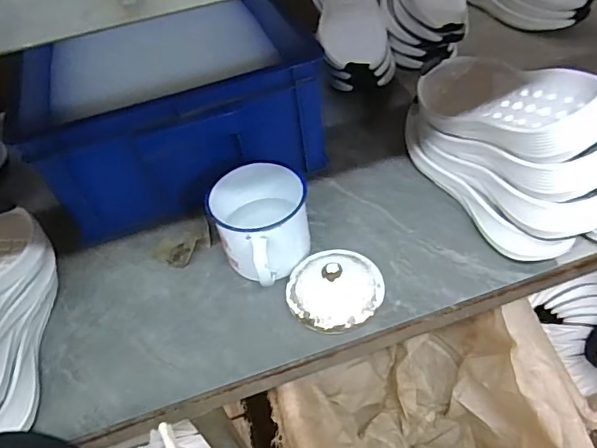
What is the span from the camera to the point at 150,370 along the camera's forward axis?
19.85 inches

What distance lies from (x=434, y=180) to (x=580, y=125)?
0.210 m

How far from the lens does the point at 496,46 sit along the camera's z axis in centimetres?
91.0

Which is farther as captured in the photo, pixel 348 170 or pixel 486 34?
pixel 486 34

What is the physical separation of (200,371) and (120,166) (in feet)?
0.821

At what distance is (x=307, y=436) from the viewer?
807 mm

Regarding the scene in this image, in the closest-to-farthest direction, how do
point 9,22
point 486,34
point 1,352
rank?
1. point 9,22
2. point 1,352
3. point 486,34

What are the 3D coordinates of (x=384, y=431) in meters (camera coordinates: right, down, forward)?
(0.188, 0.452, 1.061)

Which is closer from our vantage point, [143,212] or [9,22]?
[9,22]

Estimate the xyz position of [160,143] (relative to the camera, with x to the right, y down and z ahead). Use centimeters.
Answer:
(-15.9, -9.3, 57.2)

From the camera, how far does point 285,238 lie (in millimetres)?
521

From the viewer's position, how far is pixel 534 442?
0.910 m

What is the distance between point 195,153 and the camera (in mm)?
597

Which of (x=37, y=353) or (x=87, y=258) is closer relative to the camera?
(x=37, y=353)

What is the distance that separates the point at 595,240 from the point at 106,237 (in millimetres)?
578

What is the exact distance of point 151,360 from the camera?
511 millimetres

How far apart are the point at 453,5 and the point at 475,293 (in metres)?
0.467

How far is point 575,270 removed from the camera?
546 mm

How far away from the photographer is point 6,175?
0.743m

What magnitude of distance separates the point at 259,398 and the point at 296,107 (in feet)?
2.200

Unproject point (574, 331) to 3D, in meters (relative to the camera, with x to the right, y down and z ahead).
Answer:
(0.615, 0.240, 1.075)

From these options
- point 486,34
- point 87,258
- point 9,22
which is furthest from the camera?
point 486,34

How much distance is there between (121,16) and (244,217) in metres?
0.374
